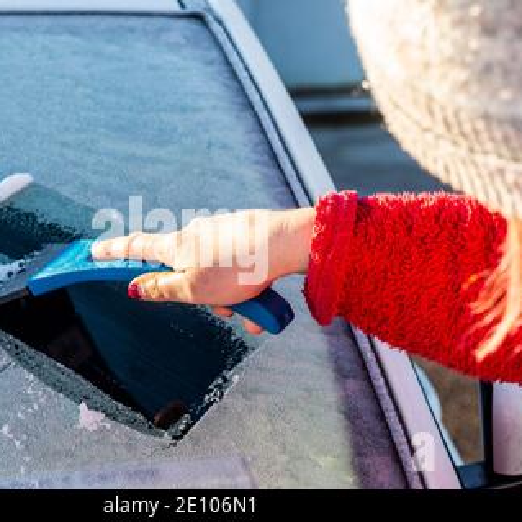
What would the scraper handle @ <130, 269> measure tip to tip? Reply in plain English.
The true length of the scraper handle @ <130, 269>, not its pixel size, is 0.23m.
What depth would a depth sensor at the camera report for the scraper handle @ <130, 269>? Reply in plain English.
The scraper handle @ <130, 269> appears at a camera distance of 1.34m.
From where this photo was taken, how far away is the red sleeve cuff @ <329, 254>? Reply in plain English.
The red sleeve cuff @ <329, 254> appears at a camera distance of 1.22m.
